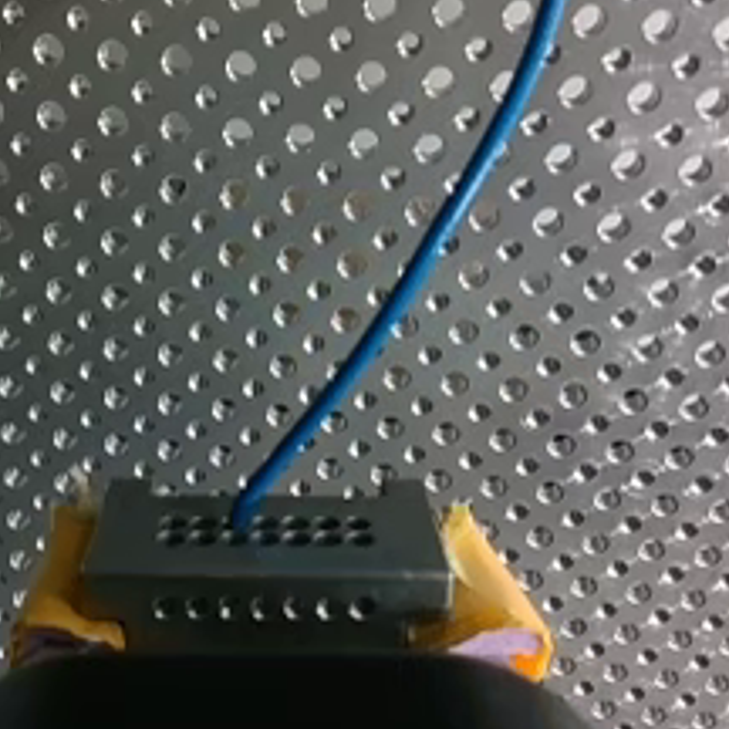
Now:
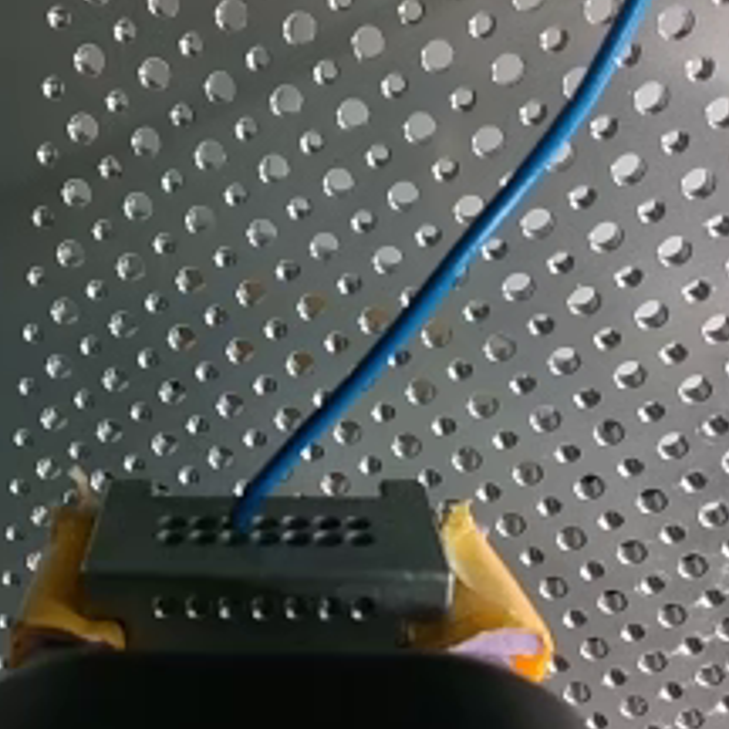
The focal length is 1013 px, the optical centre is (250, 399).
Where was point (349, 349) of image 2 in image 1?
[216, 227]
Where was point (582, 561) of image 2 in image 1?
[469, 405]
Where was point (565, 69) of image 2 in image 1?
out of view
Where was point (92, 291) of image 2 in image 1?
out of view
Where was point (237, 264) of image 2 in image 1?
[95, 157]
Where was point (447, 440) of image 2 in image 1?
[323, 304]
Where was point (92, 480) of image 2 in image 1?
out of view
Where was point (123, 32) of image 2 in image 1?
out of view
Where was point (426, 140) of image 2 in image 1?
[253, 7]
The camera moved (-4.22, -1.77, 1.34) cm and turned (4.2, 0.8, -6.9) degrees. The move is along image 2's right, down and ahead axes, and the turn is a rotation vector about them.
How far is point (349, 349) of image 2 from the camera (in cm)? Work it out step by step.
Match in image 1: (216, 227)
Lens distortion: small
Without the rotation = (216, 227) rotated by (-4.2, -0.8, 6.9) degrees = (219, 299)
Parallax in x = 219 - 349 = -130 px
Pixels from centre = 219 - 250 = -31 px
Depth = (focal length · move right - pixels from centre · move ahead) / parallax = (1013 · (-4.22) - (-31) · 1.34) / (-130) = (-4274.86 - (-41.54)) / (-130) = -4233.32 / (-130) = 32.6 cm
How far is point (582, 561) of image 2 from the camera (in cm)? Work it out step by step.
Match in image 1: (469, 405)
Lens distortion: small
Without the rotation = (469, 405) rotated by (-4.2, -0.8, 6.9) degrees = (448, 505)
Parallax in x = 448 - 582 = -134 px
Pixels from centre = 448 - 250 = 198 px
Depth = (focal length · move right - pixels from centre · move ahead) / parallax = (1013 · (-4.22) - 198 · 1.34) / (-134) = (-4274.86 - 265.32) / (-134) = -4540.18 / (-134) = 33.9 cm
